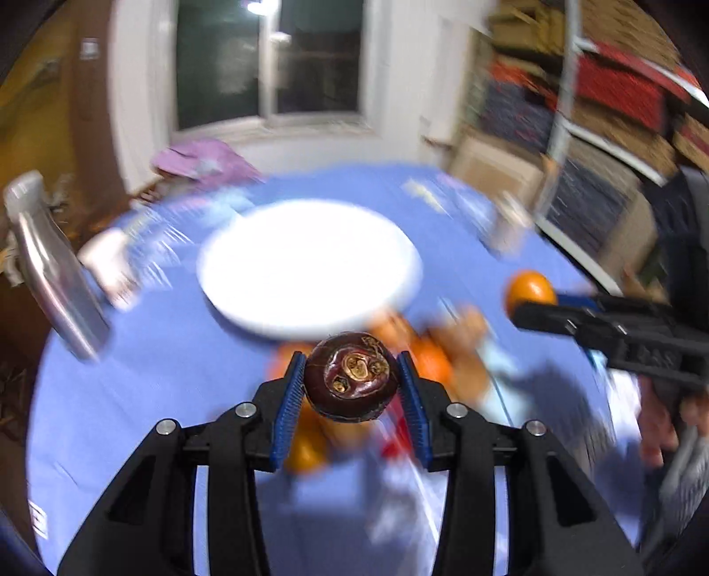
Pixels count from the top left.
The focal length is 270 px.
Work out how far the point at (357, 108) is from the camera's viewpoint. Measure in millimeters. A rough figure will do. Tell me briefly.

Maybe 1285 mm.

Camera distance of the point at (451, 405)? Measure in millimeters. A rough figure will do. Tell me briefly.

Roughly 78 mm.

Camera distance of the point at (547, 260)? Measure in millimeters. A rough figure will do. Tell me briefly.

That's 391 mm.

Which is nearer to us in this shot, the point at (139, 295) or the point at (510, 234)? Tell me briefly.

The point at (139, 295), by the look of it.

So how far away from us is the point at (259, 375) in this picture? Measure in millimeters. A rough figure will do. Tell me briefly.

About 227 mm from the camera.

Measure how far the point at (510, 234) and the point at (259, 375) are from each other. Measure in millimeters. A rough figure will do. Tell me briefly.

Estimated: 394 mm.

